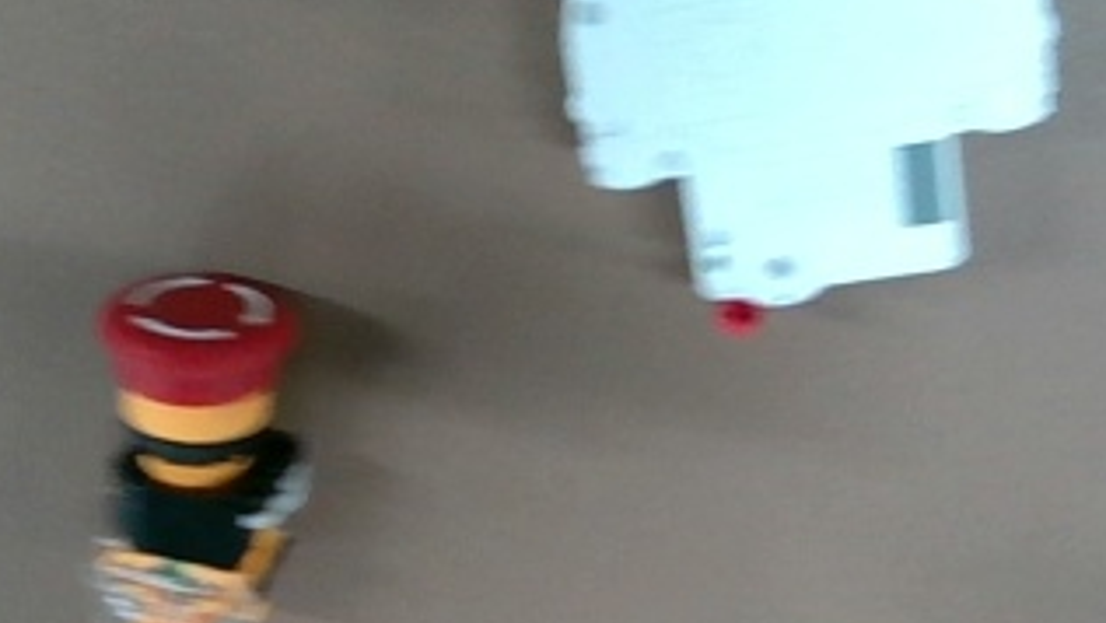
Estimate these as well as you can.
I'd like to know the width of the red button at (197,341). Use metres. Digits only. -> 0.038
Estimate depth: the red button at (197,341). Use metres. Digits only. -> 0.266
